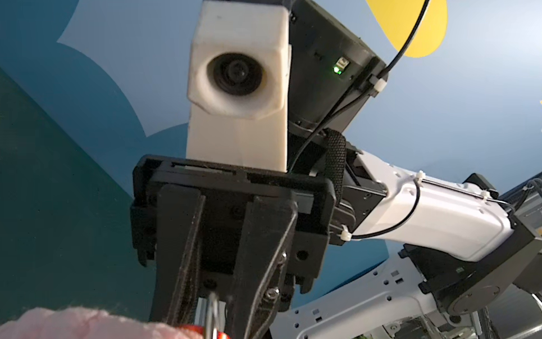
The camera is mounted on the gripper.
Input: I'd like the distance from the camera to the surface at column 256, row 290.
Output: 15.3 centimetres
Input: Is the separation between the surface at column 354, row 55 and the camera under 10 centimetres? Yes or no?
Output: No
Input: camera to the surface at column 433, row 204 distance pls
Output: 36.6 centimetres
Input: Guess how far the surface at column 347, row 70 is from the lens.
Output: 23.8 centimetres
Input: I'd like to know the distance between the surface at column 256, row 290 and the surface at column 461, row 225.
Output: 30.6 centimetres
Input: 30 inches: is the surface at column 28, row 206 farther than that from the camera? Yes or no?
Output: No
